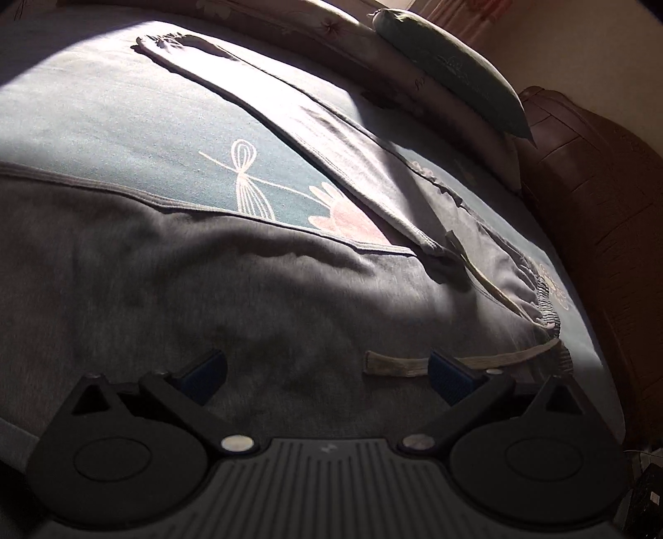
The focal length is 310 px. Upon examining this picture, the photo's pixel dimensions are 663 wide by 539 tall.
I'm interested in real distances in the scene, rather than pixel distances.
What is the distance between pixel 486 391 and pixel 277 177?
0.261m

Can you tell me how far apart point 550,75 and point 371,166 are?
1836 mm

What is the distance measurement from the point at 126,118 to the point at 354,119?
0.425 meters

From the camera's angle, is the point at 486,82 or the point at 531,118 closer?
the point at 486,82

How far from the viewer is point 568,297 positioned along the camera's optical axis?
25.04 inches

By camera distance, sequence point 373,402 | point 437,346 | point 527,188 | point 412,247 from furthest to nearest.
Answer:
1. point 527,188
2. point 412,247
3. point 437,346
4. point 373,402

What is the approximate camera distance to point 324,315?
0.212 meters

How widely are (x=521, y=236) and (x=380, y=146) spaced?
479 millimetres

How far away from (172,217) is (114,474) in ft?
0.600

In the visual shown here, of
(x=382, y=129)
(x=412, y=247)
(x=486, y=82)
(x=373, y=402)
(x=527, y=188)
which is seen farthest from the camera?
(x=527, y=188)

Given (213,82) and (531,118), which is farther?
(531,118)

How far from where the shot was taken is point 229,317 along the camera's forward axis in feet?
0.579

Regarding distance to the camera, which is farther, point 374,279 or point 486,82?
point 486,82

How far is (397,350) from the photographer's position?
226mm

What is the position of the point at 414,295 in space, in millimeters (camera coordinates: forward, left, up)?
(273, -78, -14)

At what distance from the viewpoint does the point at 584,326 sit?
59.2 cm

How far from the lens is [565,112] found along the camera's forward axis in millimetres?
1014

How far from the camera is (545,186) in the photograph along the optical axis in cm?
100.6

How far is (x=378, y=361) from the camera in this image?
0.205 meters

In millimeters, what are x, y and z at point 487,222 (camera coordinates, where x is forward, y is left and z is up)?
(525, -301, 109)

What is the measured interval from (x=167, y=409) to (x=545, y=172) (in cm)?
144.7

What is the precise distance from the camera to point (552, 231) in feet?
3.019

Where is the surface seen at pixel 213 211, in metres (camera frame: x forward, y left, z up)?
(0.209, 0.082, 0.049)
